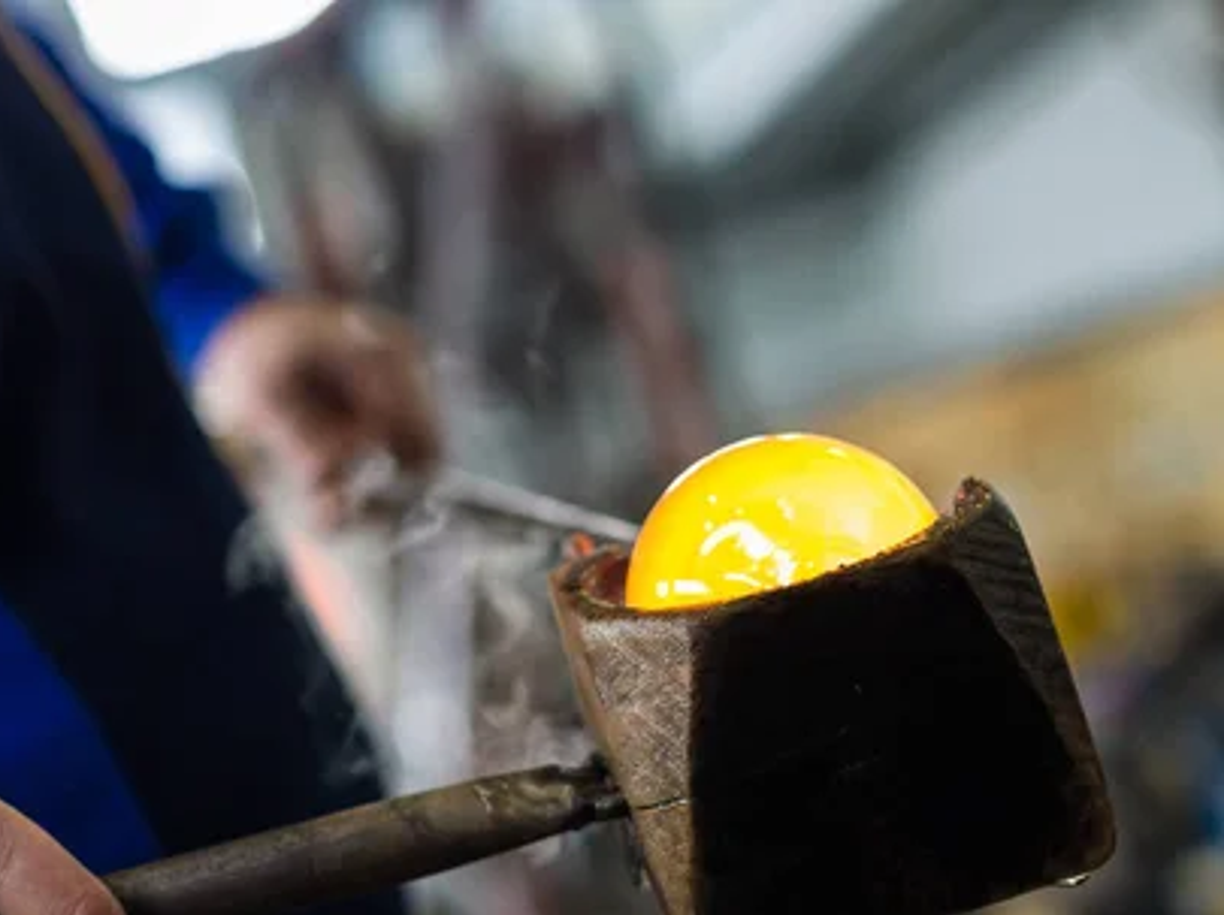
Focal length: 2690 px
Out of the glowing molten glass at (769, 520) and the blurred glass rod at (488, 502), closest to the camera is the glowing molten glass.
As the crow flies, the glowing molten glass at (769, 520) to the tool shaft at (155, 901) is 15.1 centimeters.
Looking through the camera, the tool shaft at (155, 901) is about 56.8 centimeters away.
